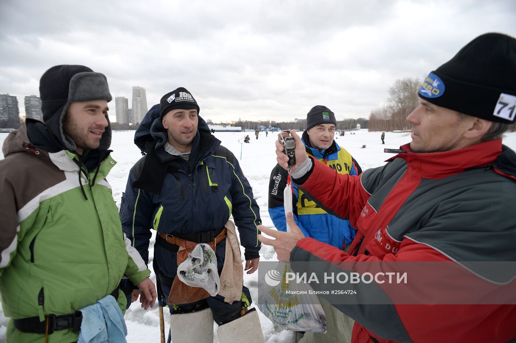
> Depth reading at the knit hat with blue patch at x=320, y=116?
77.8 inches
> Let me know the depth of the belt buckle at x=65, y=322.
41.2 inches
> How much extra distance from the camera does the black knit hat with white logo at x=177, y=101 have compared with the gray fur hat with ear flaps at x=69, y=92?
18.9 inches
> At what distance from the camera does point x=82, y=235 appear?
43.8 inches
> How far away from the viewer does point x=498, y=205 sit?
30.8 inches
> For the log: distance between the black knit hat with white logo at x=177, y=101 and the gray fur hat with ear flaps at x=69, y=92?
22.6 inches
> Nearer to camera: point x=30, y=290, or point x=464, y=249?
point x=464, y=249
